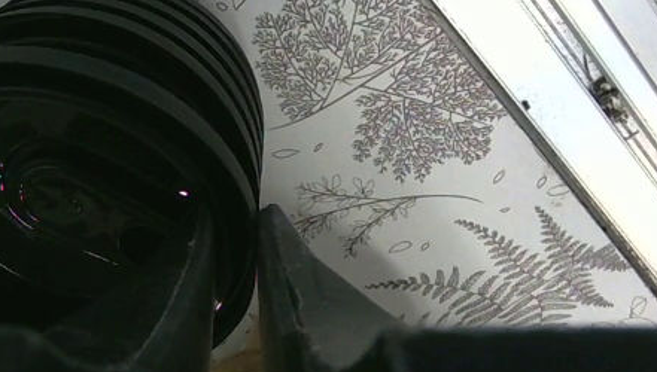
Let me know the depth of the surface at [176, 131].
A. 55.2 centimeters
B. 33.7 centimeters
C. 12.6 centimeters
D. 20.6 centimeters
C
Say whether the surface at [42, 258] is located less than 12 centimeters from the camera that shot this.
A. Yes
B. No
B
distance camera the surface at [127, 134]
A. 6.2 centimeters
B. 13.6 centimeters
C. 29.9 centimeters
B
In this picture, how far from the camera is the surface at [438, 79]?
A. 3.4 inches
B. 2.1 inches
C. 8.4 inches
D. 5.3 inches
C
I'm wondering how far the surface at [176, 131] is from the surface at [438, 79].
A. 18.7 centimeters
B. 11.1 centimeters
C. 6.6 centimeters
B
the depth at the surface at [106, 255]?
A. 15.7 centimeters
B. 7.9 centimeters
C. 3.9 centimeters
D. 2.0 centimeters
A
